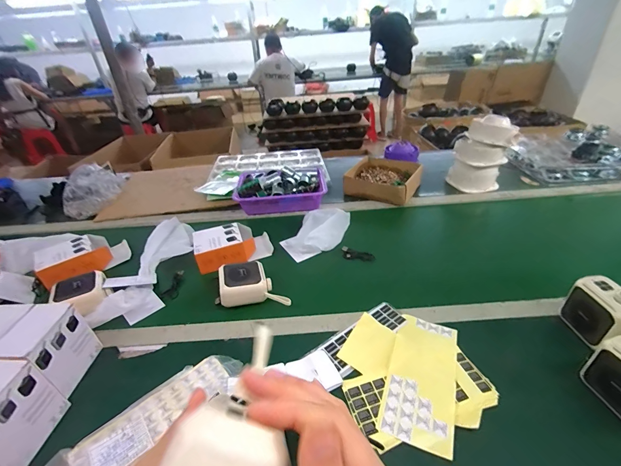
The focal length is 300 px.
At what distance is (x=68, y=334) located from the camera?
1.541ft

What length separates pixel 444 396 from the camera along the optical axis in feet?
1.391

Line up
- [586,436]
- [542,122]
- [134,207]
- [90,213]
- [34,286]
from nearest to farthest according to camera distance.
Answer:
1. [586,436]
2. [34,286]
3. [90,213]
4. [134,207]
5. [542,122]

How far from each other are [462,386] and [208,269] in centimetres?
55.7

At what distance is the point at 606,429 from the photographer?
383mm

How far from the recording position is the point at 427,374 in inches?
17.81

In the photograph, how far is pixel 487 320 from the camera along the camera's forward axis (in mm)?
535

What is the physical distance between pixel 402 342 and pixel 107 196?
1078 mm

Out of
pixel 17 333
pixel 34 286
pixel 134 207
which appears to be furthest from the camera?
pixel 134 207

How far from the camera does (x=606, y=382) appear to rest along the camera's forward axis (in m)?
0.396

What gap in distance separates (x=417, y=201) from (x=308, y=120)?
5.852 feet

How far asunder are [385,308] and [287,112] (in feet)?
7.347

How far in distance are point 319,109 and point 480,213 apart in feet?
5.912

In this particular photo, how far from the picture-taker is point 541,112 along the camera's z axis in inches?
87.48

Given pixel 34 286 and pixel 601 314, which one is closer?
pixel 601 314

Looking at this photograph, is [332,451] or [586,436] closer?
[332,451]

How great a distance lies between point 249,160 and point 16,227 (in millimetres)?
808

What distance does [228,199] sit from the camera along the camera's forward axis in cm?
96.8

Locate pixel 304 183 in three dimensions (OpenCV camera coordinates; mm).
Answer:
(-18, -154, 927)

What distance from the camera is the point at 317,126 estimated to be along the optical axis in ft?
8.142

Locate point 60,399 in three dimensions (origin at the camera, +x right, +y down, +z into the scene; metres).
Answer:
(-0.370, 0.247, 0.443)

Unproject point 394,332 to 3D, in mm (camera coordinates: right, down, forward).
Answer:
(145, 172, 514)
